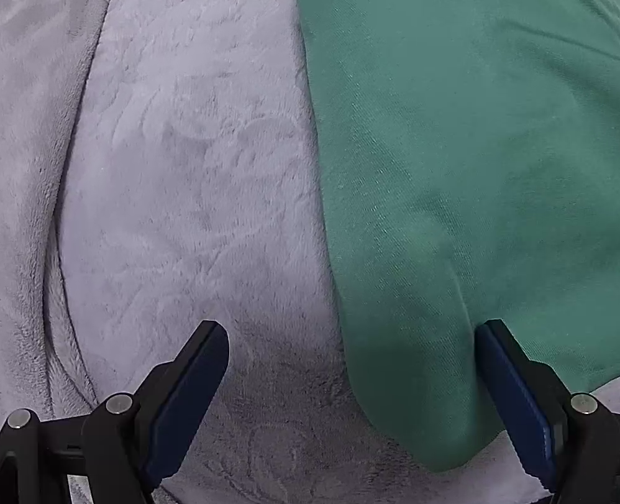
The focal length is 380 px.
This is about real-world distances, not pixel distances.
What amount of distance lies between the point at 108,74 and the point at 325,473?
223 millimetres

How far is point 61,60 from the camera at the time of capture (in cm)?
15.7

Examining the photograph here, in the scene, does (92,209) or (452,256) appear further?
(92,209)

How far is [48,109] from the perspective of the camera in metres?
0.152

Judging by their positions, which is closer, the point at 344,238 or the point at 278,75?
the point at 344,238

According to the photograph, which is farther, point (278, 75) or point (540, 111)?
point (278, 75)

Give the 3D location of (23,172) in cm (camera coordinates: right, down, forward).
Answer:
(-14.1, -3.4, 14.6)

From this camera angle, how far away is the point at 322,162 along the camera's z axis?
0.128 meters

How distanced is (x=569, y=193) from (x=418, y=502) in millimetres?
159

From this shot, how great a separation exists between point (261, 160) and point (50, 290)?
11.9cm

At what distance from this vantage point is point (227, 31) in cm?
16.7

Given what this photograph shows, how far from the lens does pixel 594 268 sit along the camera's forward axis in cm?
13.5

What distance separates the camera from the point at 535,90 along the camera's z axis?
0.127m

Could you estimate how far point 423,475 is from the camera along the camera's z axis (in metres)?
0.154

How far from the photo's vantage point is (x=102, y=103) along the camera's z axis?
166 mm

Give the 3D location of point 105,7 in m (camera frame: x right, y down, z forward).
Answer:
(-0.128, -0.140, 0.170)

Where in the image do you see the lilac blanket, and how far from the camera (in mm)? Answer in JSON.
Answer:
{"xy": [160, 146], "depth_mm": 163}

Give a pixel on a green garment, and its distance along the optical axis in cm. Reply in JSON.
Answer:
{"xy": [503, 122], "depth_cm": 12.2}

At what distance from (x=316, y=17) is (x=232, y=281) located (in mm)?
112
